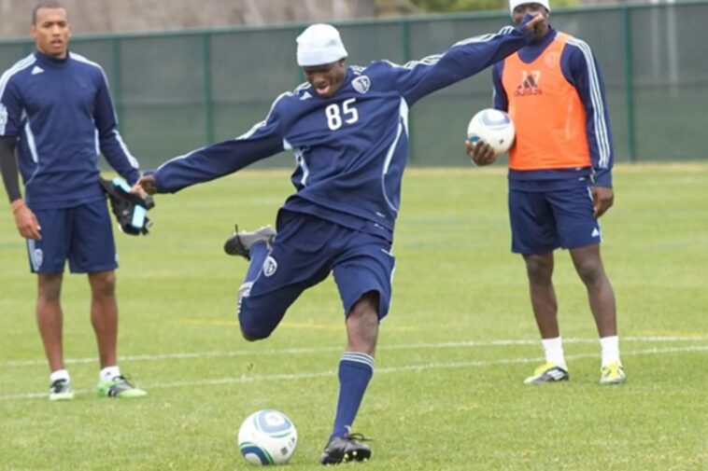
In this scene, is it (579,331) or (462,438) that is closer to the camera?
(462,438)

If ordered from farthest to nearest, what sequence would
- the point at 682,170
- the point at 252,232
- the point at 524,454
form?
the point at 682,170 → the point at 252,232 → the point at 524,454

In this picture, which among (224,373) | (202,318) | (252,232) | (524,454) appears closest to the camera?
(524,454)

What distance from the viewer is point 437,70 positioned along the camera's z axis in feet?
63.1

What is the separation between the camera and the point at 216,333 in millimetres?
30125

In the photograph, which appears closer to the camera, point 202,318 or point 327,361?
point 327,361

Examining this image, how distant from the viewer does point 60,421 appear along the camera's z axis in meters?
21.5

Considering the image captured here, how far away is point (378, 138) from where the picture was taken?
1869cm

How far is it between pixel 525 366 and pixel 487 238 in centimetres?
2082

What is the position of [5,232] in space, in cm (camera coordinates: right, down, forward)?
(-520, -4, 5366)

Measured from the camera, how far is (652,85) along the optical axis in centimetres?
7100

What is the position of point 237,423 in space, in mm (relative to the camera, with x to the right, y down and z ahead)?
(-668, 1084, 20703)

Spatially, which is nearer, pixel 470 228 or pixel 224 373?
pixel 224 373

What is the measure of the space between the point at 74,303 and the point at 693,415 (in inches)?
659

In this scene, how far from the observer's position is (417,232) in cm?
4797

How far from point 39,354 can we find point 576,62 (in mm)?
7532

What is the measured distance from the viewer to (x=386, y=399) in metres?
22.0

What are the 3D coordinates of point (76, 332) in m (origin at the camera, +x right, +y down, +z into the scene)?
(-2.40, 0.84, 31.12)

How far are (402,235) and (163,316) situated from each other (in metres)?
15.0

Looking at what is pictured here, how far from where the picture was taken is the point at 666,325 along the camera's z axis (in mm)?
27891

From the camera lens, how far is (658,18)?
7050 centimetres

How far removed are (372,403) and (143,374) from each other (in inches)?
169

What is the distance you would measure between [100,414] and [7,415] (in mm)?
590
